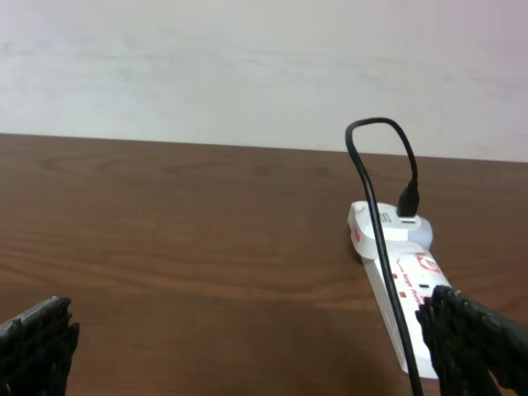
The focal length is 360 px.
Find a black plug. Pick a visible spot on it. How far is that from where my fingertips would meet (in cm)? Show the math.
Where the fingertips would meet: pixel (236, 327), depth ≈ 9.5 cm
Black plug: pixel (408, 204), depth ≈ 33.7 cm
Forward = object depth − fingertip depth = 33.7 − 9.5 = 24.2 cm
Right of the fingertips ≈ 16.2 cm
Down from the fingertips ≈ -2.7 cm
Straight-line distance = √(forward² + right² + down²) = √(24.2² + 16.2² + (-2.7)²) = 29.2 cm
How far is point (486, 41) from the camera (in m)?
0.508
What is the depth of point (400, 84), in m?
0.548
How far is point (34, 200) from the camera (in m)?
0.448
